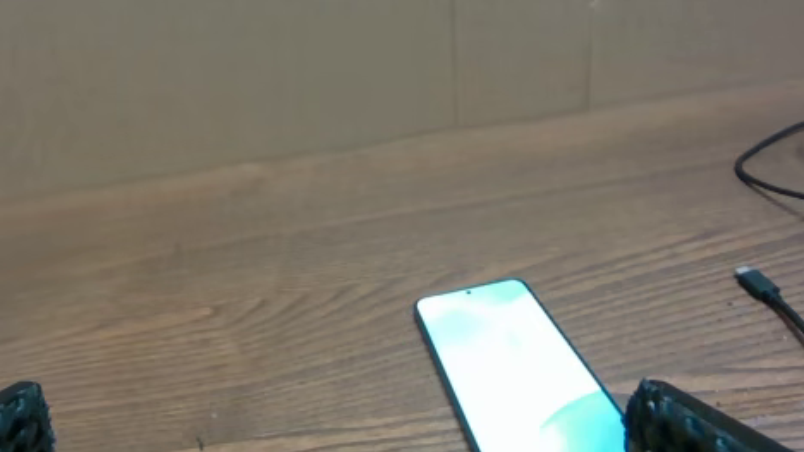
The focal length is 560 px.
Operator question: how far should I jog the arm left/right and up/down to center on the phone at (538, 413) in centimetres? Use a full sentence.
The planar move that aligns the end effector with the phone at (538, 413) is 10.9 centimeters right and 13.9 centimeters down.
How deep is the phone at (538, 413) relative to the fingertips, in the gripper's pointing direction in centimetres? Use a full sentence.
The along-axis distance from the fingertips to the phone at (538, 413) works out to 13.6 centimeters.
